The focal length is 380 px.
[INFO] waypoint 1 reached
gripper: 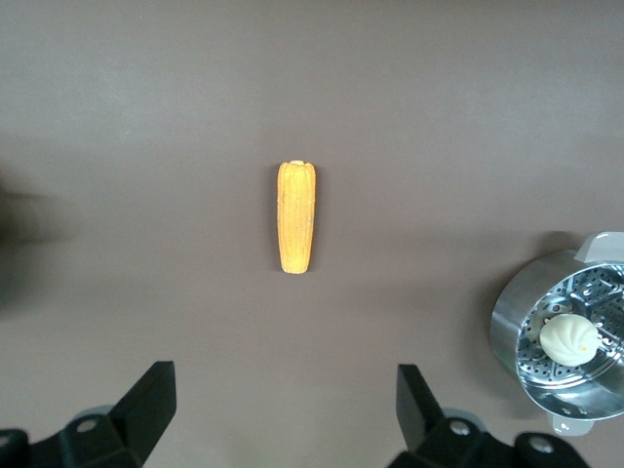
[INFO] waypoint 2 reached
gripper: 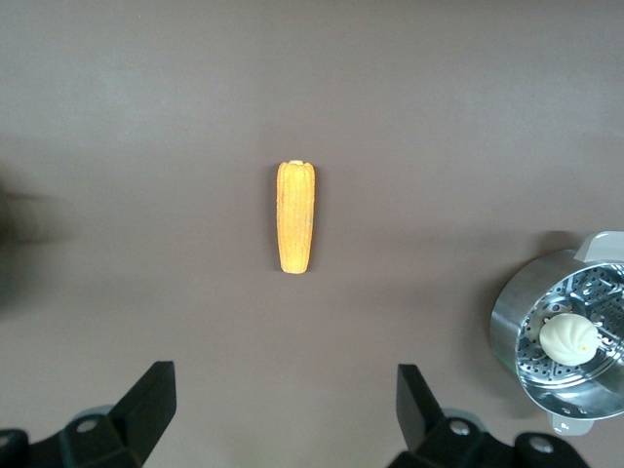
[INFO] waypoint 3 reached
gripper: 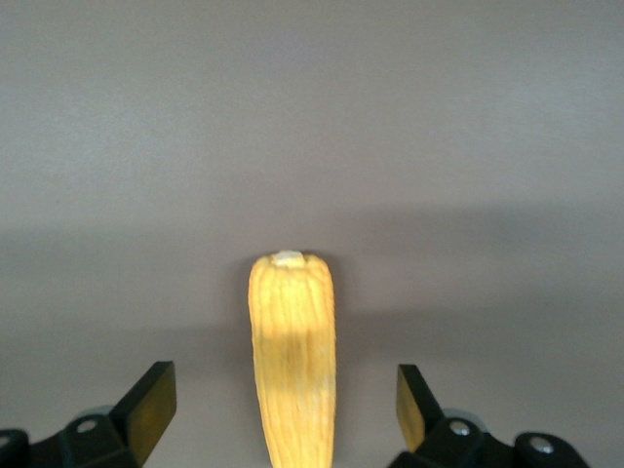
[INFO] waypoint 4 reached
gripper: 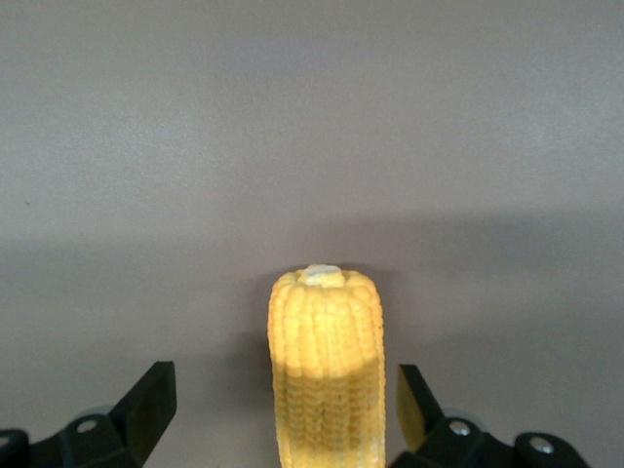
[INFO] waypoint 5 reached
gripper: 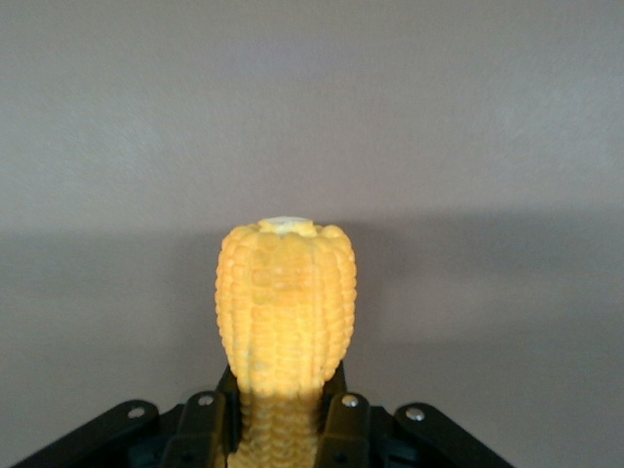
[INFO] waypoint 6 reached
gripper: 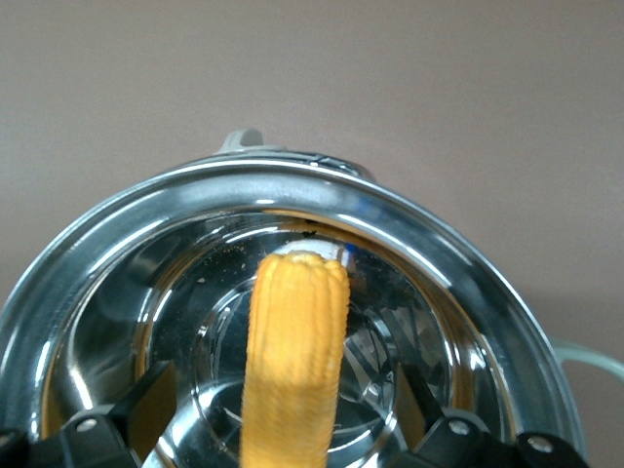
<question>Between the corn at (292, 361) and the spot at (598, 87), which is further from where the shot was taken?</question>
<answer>The spot at (598, 87)</answer>
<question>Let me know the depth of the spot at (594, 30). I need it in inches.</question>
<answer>9.9 inches</answer>
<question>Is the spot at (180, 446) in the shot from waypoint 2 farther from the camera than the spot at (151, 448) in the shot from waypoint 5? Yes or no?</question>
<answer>Yes</answer>
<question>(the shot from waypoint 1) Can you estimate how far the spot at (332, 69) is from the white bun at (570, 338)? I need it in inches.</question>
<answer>20.4 inches</answer>
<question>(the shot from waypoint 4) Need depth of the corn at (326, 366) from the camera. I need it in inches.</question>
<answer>5.9 inches</answer>
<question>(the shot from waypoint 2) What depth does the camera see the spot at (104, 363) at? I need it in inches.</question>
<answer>23.1 inches</answer>
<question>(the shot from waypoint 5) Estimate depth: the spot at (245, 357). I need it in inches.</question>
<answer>4.9 inches</answer>
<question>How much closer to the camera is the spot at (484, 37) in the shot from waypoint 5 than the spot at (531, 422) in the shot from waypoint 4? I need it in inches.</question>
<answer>1.3 inches</answer>
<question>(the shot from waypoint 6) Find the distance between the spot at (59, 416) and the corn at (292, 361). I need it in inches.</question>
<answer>4.4 inches</answer>
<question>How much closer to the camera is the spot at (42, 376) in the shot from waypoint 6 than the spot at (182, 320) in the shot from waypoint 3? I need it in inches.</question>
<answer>3.8 inches</answer>
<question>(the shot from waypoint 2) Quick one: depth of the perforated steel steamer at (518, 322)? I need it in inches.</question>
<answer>20.3 inches</answer>
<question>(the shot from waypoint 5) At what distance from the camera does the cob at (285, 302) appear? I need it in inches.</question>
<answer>4.7 inches</answer>
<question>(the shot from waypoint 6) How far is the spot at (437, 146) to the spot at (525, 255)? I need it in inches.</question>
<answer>3.8 inches</answer>
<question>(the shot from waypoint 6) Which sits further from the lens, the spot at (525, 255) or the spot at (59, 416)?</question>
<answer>The spot at (525, 255)</answer>
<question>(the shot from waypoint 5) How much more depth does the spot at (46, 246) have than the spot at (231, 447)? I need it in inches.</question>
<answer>2.3 inches</answer>
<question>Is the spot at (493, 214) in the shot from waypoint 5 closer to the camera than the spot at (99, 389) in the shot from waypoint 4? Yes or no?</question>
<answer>Yes</answer>
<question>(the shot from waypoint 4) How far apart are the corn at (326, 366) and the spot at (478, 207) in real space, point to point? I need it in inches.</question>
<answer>4.2 inches</answer>
